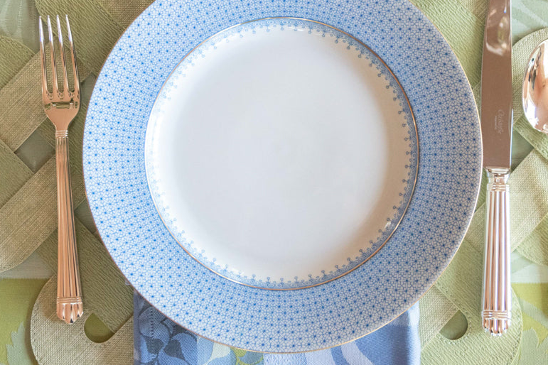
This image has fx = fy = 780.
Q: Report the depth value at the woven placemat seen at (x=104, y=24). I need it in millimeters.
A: 534
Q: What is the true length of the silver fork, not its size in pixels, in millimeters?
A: 203
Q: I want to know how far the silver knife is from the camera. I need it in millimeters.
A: 518
